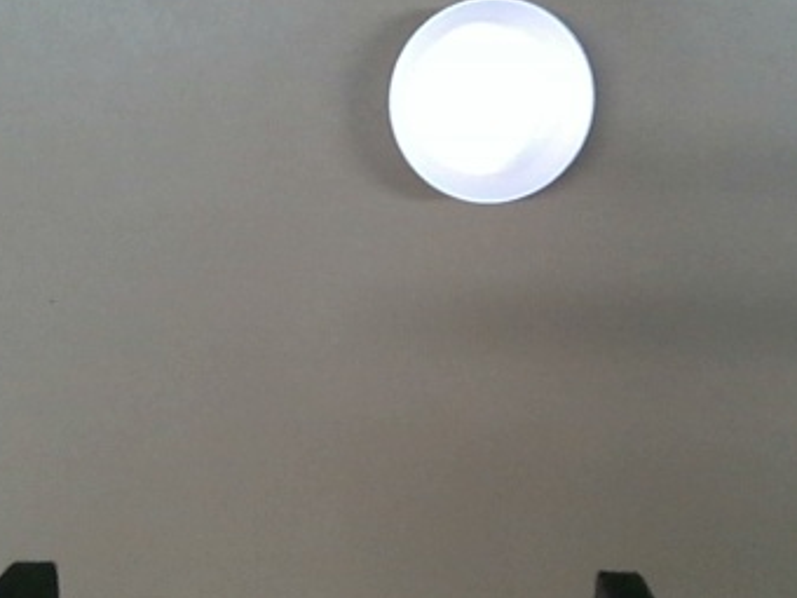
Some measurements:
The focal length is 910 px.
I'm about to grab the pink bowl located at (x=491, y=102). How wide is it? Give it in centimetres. 12.5
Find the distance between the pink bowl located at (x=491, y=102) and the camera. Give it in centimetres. 57.5
